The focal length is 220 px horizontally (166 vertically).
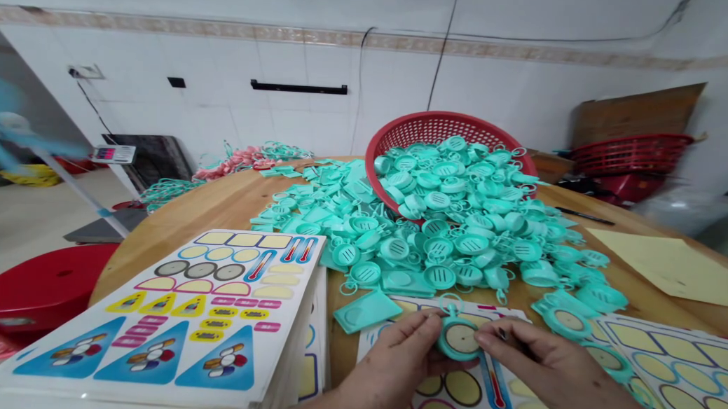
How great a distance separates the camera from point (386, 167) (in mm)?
492

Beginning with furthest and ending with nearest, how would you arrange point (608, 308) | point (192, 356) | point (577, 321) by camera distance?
point (608, 308) → point (577, 321) → point (192, 356)

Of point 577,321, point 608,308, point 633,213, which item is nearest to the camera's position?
point 577,321

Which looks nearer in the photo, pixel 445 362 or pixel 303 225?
pixel 445 362

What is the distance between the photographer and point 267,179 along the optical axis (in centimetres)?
75.8

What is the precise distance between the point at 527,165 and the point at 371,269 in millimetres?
472

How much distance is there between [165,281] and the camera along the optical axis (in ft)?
0.875

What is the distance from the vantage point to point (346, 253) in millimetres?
371

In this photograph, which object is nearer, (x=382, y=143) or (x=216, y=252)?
(x=216, y=252)

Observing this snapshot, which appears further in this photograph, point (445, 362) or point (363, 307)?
point (363, 307)

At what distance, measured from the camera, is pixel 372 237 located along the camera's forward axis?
1.192 ft

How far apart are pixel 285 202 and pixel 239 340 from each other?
1.370 ft

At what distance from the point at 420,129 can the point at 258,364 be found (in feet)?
2.092

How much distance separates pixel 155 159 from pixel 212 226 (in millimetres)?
1576

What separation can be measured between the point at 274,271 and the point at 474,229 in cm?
32.8

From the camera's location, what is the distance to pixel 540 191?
30.60 inches

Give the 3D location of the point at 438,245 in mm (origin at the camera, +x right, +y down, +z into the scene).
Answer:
(131, 96, 379)

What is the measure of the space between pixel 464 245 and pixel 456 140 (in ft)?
1.118

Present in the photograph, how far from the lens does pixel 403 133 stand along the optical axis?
22.18 inches

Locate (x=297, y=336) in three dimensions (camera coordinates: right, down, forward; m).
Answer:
(-0.072, 0.192, 0.224)

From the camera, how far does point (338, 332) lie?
260 mm

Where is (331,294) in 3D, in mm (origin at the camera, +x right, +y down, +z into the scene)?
(-48, 181, 317)

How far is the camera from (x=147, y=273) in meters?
0.277
